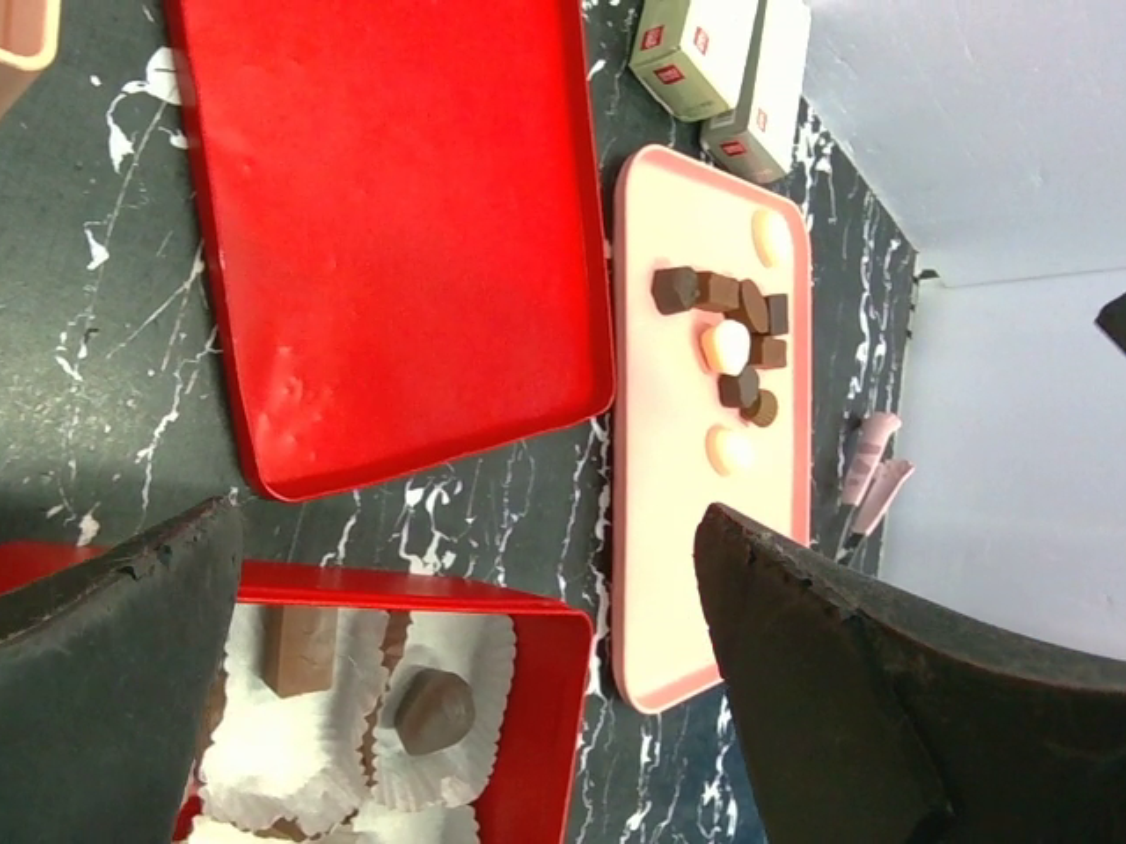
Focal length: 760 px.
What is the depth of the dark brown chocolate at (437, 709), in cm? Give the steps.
Real size ≈ 3.4 cm
Endpoints: (415, 754), (455, 674)
Size in the image = sqrt((455 - 415)^2 + (754 - 674)^2) = 89 px
Distance from the camera = focal length * real size / size in the image = 760 * 3.4 / 89 = 29.0 cm
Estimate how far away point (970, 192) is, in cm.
63.3
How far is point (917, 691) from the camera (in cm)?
7.4
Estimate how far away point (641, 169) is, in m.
0.408
